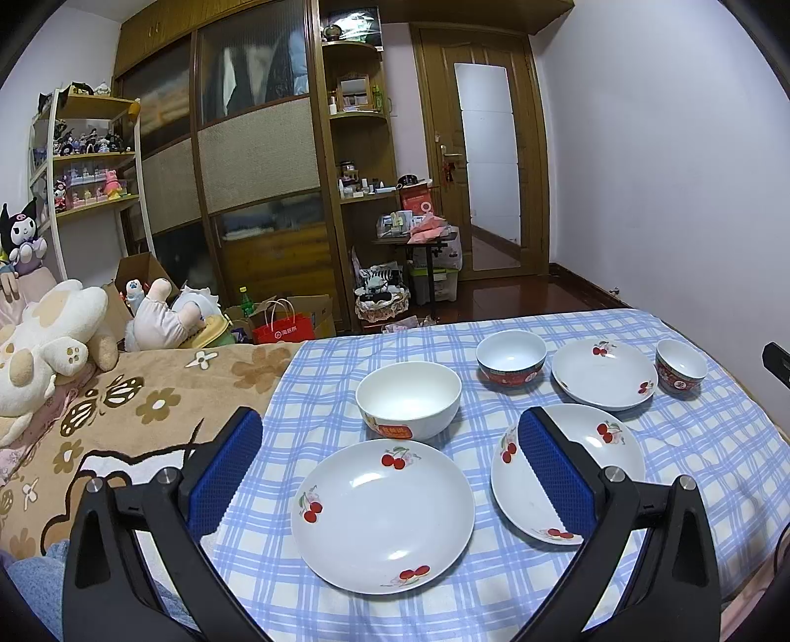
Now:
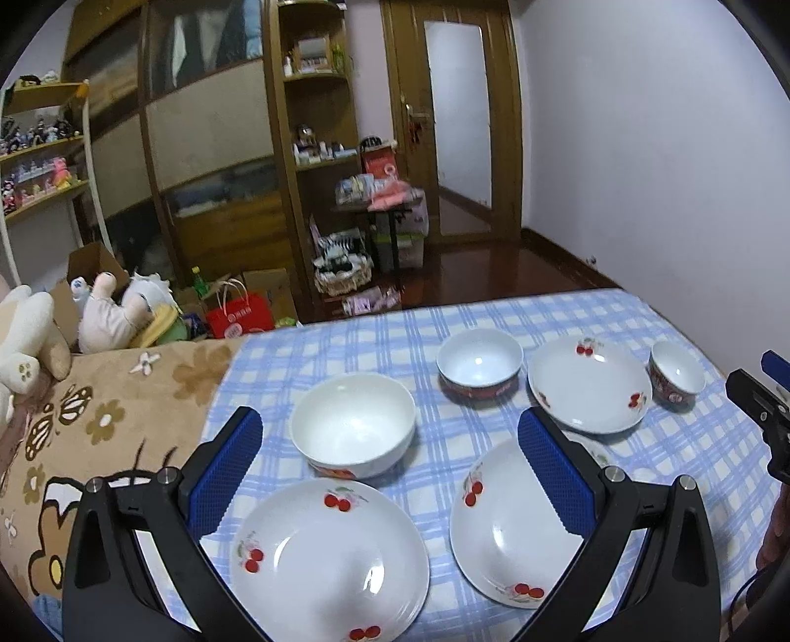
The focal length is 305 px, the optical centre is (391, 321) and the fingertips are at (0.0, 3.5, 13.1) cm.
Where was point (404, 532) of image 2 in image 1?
[452, 481]
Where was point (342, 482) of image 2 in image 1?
[399, 442]
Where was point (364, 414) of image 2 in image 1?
[418, 388]
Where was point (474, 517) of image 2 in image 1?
[511, 472]
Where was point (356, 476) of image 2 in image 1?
[413, 434]
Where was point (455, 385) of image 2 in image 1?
[492, 372]
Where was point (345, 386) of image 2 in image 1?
[400, 370]
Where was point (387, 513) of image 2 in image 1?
[438, 468]
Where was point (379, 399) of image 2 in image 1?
[429, 377]
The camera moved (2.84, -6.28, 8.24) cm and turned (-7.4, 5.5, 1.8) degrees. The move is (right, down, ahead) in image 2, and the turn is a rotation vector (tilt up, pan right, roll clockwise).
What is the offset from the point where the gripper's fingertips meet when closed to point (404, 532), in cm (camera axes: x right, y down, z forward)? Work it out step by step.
Match in image 1: (452, 481)
Lens distortion: too large to triangulate
Depth ≈ 22.9 cm
Right of the camera ≈ 1.2 cm
Down from the camera ≈ 19.1 cm
Offset = (right, down, depth) - fingertips = (1.2, 19.1, 22.9) - (0.0, 3.5, 13.1) = (1.2, 15.6, 9.8) cm
If I closed now, would that point be between the fingertips? no
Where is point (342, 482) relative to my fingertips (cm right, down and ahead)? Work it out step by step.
Match in image 1: (399, 442)
Lens distortion: too large to triangulate
Depth ≈ 26.8 cm
Right of the camera ≈ -4.8 cm
Down from the camera ≈ 15.8 cm
Offset = (right, down, depth) - fingertips = (-4.8, 15.8, 26.8) - (0.0, 3.5, 13.1) = (-4.8, 12.3, 13.7) cm
If I closed now, would that point be between the fingertips? no
